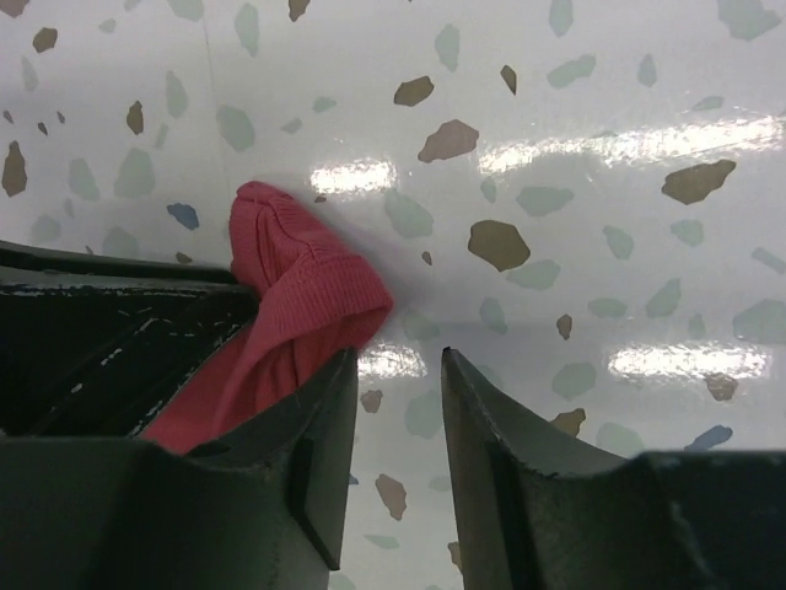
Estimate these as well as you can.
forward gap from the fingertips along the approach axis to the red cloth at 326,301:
1.2 centimeters
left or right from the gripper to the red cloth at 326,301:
Left
